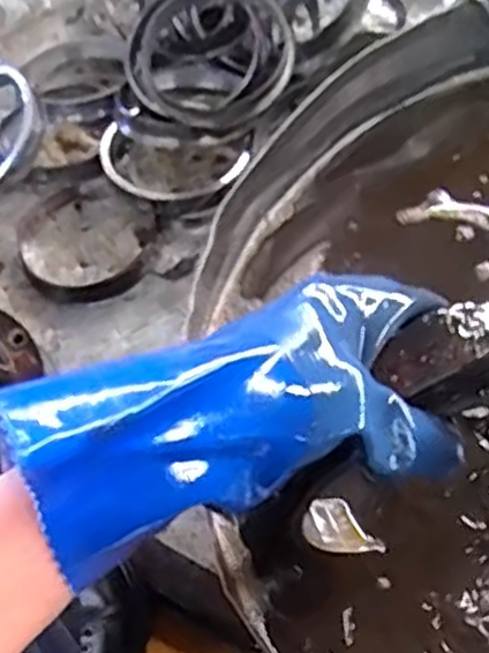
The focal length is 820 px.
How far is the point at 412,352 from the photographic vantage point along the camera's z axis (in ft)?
1.182

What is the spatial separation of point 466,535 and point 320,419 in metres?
0.198

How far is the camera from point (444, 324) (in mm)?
361

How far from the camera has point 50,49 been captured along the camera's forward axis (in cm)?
116.3

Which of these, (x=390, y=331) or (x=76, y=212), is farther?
(x=76, y=212)

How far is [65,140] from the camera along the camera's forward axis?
3.652 feet

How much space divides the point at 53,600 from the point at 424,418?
0.178 m

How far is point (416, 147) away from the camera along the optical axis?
0.687m

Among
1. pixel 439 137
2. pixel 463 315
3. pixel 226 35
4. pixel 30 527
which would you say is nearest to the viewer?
pixel 30 527

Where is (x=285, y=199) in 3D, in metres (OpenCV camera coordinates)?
(0.031, -0.092, 0.622)

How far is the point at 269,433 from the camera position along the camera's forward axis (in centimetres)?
32.8

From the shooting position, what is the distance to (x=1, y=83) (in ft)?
3.603

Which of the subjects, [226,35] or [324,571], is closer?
[324,571]

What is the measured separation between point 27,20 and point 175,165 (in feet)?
1.082

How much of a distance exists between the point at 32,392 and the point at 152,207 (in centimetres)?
71.4

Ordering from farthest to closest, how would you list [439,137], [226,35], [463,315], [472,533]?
[226,35], [439,137], [472,533], [463,315]

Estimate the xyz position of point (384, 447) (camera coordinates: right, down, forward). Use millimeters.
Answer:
(59, 51, 338)

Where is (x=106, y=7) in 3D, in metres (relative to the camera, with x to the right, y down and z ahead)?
(-0.181, -0.420, 1.175)

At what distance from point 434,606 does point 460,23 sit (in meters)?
0.402

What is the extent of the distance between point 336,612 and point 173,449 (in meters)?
0.213

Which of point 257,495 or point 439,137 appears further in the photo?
point 439,137

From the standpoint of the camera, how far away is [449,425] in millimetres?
373

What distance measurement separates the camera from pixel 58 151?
1117 mm
